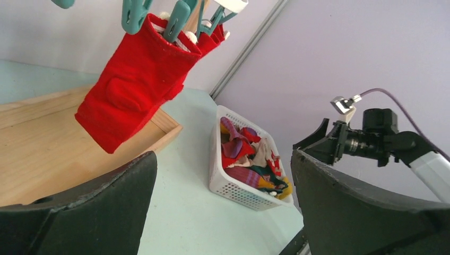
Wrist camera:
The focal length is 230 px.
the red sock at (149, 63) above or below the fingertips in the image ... above
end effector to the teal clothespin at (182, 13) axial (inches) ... 6
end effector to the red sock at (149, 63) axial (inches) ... 5
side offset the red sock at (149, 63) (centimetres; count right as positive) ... -8
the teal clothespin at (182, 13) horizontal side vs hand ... left
